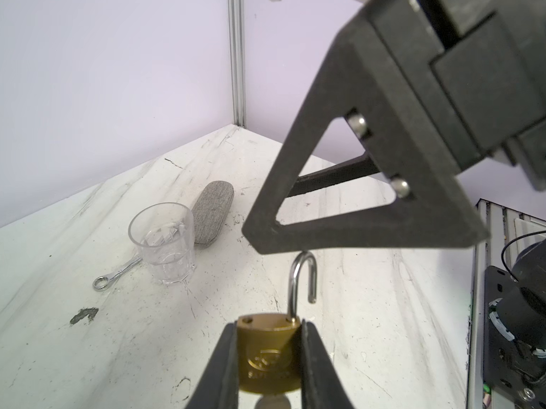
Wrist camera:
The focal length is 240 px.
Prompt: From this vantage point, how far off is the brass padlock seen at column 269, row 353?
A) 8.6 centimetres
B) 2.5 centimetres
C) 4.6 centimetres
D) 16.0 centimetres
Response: A) 8.6 centimetres

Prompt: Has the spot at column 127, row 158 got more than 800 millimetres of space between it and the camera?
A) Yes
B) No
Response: B) No

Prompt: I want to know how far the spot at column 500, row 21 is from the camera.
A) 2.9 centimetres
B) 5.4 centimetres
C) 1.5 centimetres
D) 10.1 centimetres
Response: B) 5.4 centimetres

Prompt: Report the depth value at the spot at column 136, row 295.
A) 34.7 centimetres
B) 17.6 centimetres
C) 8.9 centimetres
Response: A) 34.7 centimetres

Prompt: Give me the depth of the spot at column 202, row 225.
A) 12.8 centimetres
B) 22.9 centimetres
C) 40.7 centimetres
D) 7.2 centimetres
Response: C) 40.7 centimetres

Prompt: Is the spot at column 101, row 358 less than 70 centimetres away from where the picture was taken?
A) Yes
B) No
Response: A) Yes

